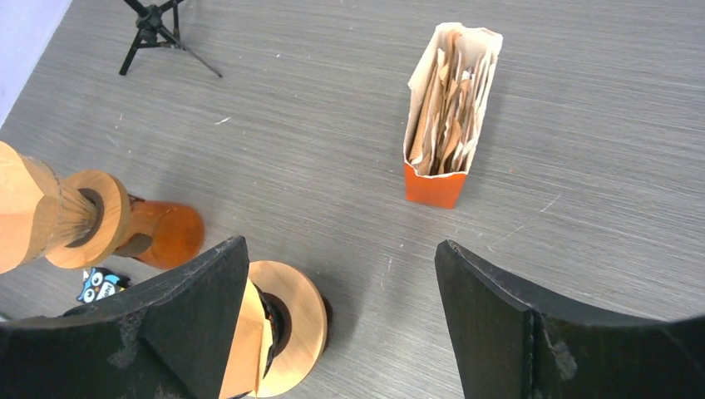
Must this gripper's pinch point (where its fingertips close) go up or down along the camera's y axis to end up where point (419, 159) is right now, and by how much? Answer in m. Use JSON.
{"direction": "up", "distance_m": 0.055}

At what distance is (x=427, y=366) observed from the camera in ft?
1.232

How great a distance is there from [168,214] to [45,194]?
16.7cm

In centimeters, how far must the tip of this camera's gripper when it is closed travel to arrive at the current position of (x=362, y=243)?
27.7

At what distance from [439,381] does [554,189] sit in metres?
0.240

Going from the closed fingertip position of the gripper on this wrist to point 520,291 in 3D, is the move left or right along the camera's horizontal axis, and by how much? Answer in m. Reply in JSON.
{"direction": "right", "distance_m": 0.046}

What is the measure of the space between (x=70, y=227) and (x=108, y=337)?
32.0cm

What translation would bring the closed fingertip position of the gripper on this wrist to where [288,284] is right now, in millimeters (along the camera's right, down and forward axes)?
(-52, 57, 185)

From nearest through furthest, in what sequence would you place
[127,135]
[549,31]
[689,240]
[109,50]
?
1. [689,240]
2. [549,31]
3. [127,135]
4. [109,50]

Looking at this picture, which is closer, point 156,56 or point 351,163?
point 351,163

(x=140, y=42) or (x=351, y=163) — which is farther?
(x=140, y=42)

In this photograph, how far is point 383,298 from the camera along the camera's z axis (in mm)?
403

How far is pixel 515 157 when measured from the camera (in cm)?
40.7

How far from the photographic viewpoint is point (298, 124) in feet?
1.591

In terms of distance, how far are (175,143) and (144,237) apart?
18.4 centimetres

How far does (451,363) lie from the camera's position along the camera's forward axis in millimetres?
371

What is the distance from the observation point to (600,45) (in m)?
0.416

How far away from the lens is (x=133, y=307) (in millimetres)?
78

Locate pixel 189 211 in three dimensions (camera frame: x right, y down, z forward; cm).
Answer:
(-21.0, 1.0, 47.3)

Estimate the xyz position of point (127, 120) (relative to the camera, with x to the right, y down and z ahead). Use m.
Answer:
(-0.347, -0.132, 0.561)

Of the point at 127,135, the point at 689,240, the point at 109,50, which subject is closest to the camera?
the point at 689,240

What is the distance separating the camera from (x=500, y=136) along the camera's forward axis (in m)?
0.417

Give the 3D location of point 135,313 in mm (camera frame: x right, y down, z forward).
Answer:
(-44, 23, 73)

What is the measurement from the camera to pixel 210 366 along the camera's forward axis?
0.361ft

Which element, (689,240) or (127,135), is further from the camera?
(127,135)

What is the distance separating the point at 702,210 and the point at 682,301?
0.093 metres

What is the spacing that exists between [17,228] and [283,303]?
0.211 metres
